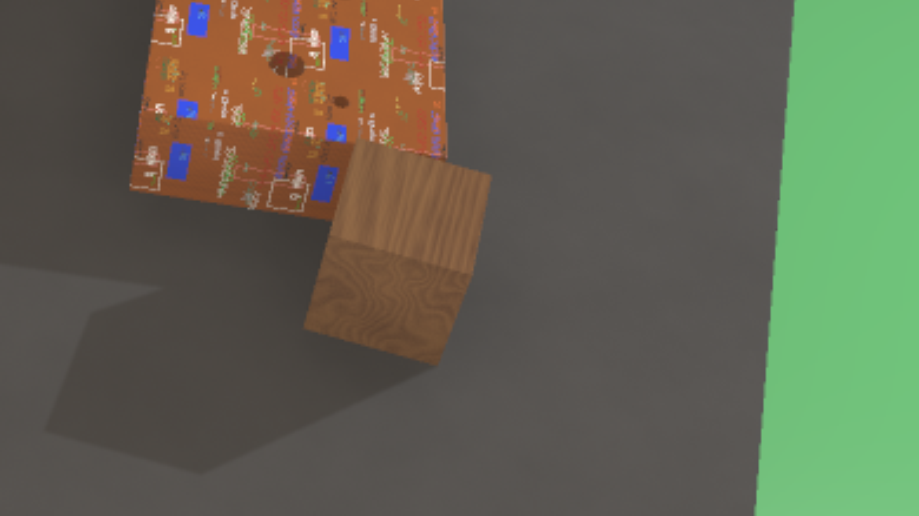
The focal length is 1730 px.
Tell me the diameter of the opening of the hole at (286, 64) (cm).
1.5 cm
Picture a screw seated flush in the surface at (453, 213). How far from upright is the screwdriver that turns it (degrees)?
0 deg
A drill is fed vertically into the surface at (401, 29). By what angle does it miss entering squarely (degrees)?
0 deg
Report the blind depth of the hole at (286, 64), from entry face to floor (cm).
0.7 cm
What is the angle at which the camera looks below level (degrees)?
46 deg
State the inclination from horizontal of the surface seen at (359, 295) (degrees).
90 deg
